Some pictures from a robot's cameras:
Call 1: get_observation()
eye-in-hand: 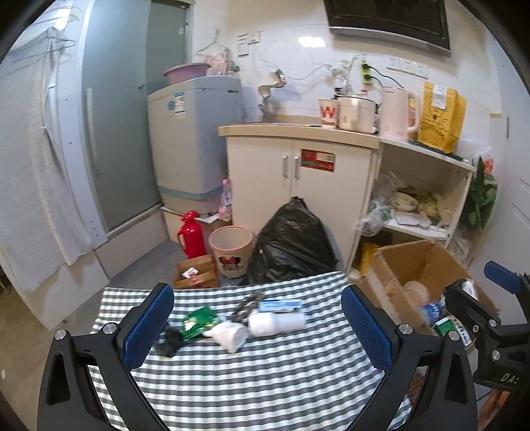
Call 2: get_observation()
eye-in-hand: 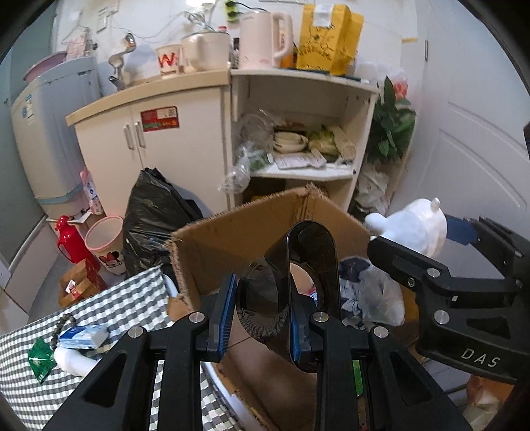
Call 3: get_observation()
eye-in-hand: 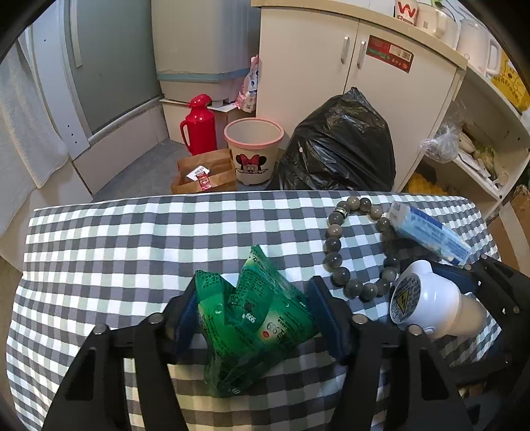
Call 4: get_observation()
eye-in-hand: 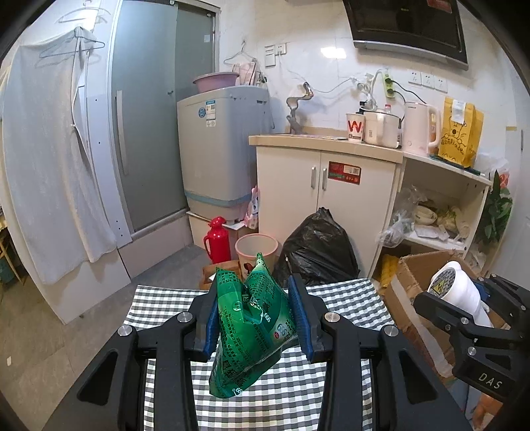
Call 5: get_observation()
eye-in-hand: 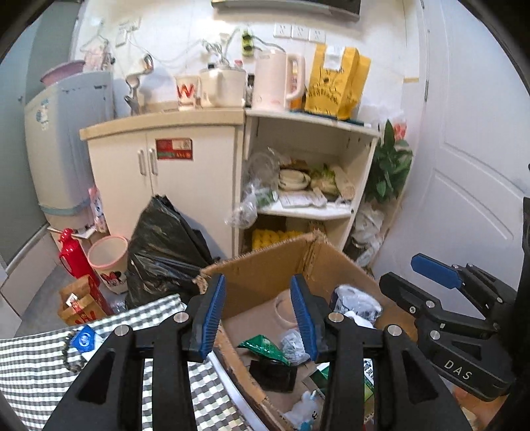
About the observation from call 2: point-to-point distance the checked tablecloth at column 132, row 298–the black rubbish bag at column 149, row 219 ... 18.5 in
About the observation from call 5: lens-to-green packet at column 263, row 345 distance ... 10.8 in
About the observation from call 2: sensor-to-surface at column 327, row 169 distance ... 28.5 in
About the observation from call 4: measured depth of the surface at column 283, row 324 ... 3.5 in
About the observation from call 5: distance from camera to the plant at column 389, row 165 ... 27.9 in
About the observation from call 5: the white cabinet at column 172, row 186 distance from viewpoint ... 28.0 in
